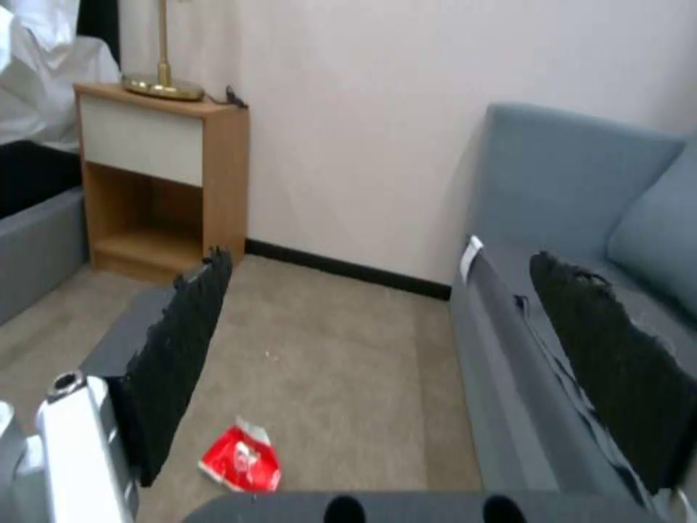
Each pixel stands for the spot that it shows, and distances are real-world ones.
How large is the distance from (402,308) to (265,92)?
0.763m

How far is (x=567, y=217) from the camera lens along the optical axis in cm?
105.5

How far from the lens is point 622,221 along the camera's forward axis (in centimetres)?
99.4

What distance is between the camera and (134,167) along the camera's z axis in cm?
103.3

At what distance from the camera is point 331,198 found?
4.365ft

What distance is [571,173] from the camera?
1037 millimetres

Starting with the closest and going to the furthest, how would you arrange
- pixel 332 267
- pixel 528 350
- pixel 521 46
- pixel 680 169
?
pixel 528 350 < pixel 680 169 < pixel 521 46 < pixel 332 267

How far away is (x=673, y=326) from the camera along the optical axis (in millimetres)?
705

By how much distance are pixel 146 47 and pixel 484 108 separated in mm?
1205

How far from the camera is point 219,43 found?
1.236 meters

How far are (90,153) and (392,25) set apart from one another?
3.209 ft

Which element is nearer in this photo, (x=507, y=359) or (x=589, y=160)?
(x=507, y=359)

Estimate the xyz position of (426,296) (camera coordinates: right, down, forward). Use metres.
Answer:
(0.307, 0.098, 1.379)

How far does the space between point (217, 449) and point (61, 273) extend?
0.729m

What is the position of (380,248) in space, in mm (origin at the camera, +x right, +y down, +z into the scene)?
(126, -42, 1359)

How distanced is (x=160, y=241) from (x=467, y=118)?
1103mm

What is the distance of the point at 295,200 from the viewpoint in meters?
1.347

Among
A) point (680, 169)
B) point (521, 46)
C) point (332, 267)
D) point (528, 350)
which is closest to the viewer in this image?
point (528, 350)

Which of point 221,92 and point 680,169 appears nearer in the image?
point 680,169

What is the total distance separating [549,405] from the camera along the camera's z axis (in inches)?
19.48

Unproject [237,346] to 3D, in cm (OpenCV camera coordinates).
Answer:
(-30.7, 17.3, 97.4)

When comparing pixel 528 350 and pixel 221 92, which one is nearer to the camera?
pixel 528 350

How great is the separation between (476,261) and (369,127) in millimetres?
555
